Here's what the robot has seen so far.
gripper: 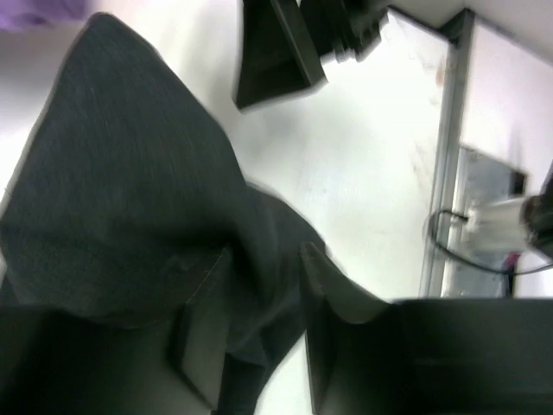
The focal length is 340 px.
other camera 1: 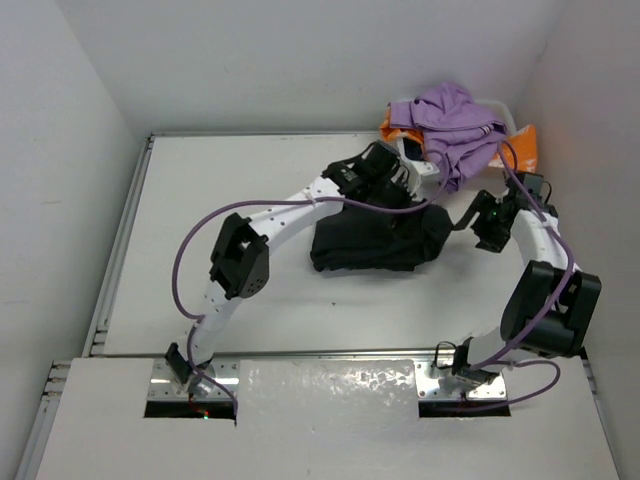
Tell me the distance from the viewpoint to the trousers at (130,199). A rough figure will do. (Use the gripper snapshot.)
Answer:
Relative to the camera, the trousers at (130,199) sit at a depth of 15cm.
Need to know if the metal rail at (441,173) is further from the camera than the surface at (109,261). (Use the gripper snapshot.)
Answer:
yes
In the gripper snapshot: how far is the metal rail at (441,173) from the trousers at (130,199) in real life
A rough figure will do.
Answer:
The direct distance between the trousers at (130,199) and the metal rail at (441,173) works out to 40cm.
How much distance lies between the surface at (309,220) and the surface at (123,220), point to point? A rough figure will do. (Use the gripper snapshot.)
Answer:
A straight line from the surface at (309,220) to the surface at (123,220) would be 24cm long.
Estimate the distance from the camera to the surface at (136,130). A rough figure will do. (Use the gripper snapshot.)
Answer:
As far as I can tell, the surface at (136,130) is 15cm from the camera.
